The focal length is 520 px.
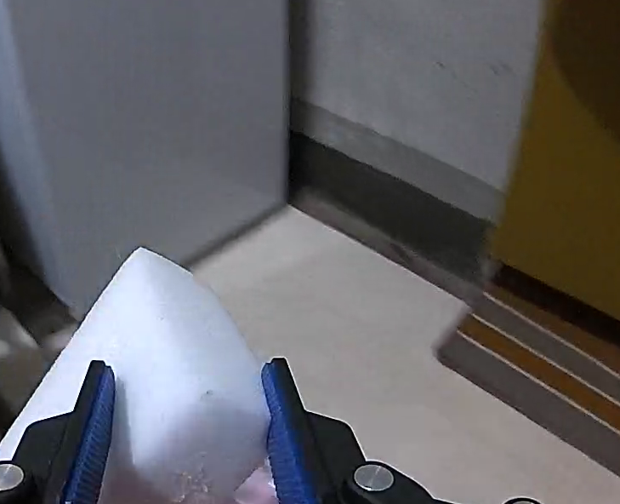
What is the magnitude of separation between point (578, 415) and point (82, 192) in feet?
2.709

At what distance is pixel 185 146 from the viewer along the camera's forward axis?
802 mm

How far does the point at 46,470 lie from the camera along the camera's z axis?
7.1cm

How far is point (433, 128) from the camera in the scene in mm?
892

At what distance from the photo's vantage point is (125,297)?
0.424ft

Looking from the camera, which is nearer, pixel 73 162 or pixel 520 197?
pixel 73 162

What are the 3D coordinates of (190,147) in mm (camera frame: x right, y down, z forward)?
(-188, -167, 810)

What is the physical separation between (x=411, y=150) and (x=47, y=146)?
2.051 ft

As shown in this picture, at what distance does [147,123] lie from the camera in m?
0.716

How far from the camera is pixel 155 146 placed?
0.748 metres

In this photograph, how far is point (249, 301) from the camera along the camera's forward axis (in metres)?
0.882

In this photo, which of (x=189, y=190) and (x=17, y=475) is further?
(x=189, y=190)

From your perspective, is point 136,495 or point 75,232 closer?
point 136,495

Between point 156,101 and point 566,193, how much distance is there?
0.623m

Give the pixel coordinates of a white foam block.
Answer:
[172,383]

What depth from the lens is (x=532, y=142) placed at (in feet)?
2.345

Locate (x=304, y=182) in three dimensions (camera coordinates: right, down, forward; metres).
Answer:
(-0.009, -0.149, 1.131)

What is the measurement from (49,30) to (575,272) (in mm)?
826
